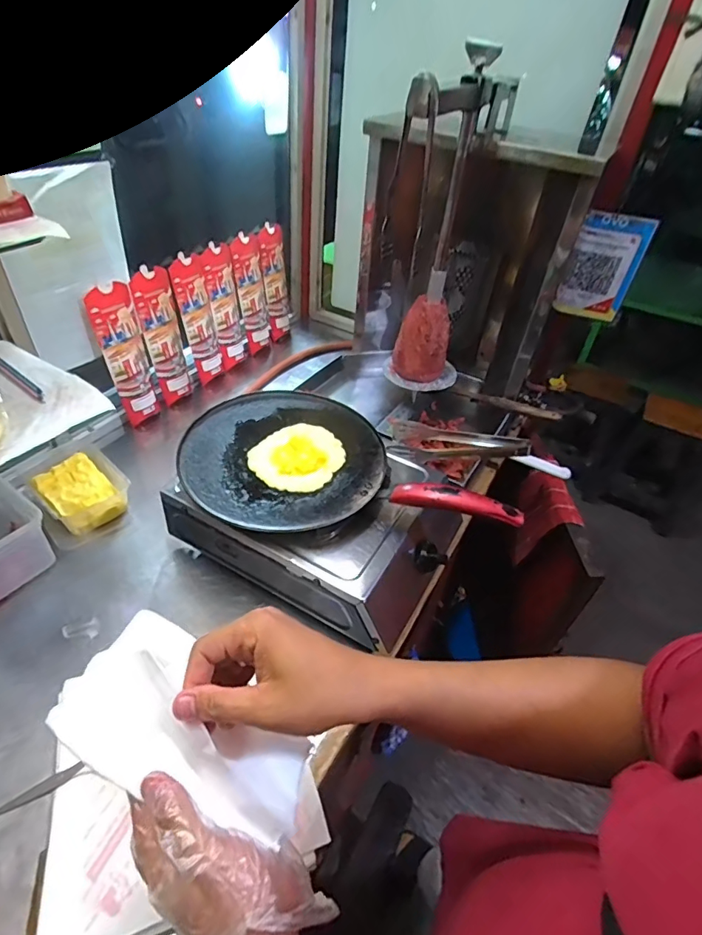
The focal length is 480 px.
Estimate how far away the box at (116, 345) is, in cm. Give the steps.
Edge pixels: (103, 287), (142, 424)
Physical size ≈ 26.5 cm
Apparent size = √((142 − 103)² + (424 − 287)²) = 142 px
Depth = focal length × physical size / apparent size = 480 × 26.5 / 142 = 89.6 cm
